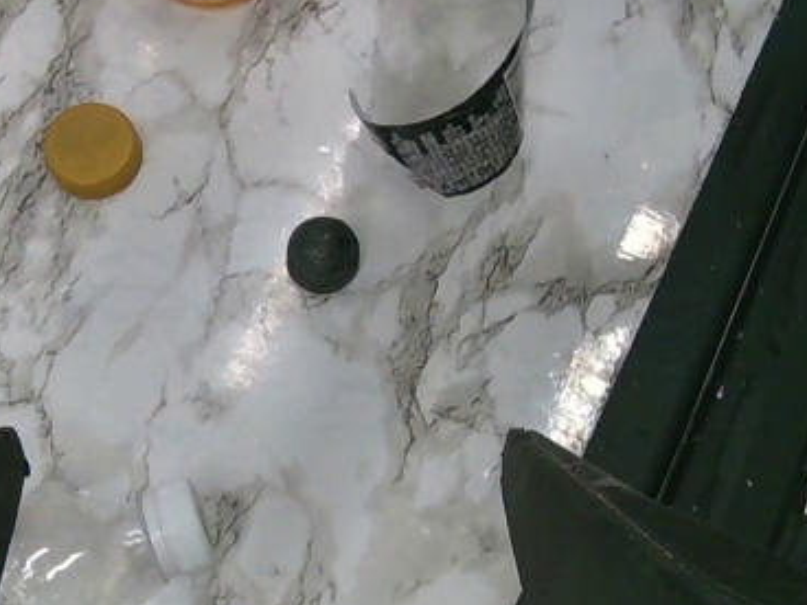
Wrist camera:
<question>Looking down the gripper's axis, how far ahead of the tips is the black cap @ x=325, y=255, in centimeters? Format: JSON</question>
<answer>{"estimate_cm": 16.7}</answer>
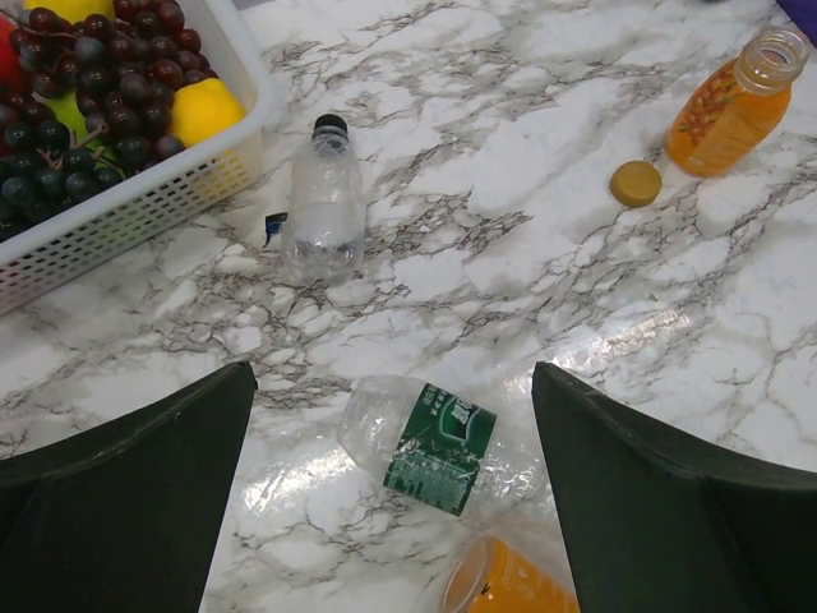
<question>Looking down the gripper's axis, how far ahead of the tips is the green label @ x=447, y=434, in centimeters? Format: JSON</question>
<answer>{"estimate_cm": 6.5}</answer>
